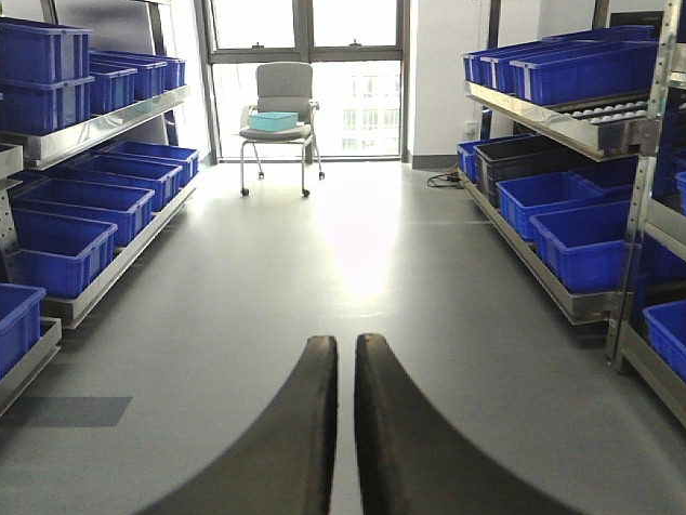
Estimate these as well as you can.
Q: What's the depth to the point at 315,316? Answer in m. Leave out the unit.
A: 2.141
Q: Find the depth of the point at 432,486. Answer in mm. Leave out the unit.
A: 65
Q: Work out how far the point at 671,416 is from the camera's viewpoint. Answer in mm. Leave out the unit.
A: 1536
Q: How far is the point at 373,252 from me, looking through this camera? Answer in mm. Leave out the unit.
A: 2733
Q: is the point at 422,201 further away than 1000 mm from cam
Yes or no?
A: Yes.
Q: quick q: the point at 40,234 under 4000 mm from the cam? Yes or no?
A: Yes.
